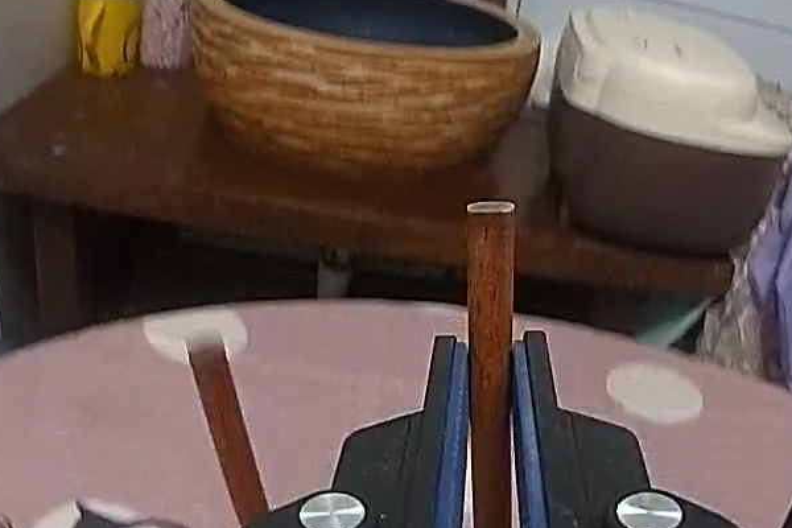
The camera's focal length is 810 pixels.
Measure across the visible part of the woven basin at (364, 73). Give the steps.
Real size ≈ 34.8 cm
Opposite edges: (191, 56), (527, 101)
Size in pixels = sqrt((527 - 191)^2 + (101 - 56)^2) = 339 px
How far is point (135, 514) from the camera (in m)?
0.351
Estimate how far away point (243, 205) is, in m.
0.713
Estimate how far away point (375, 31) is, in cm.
101.5
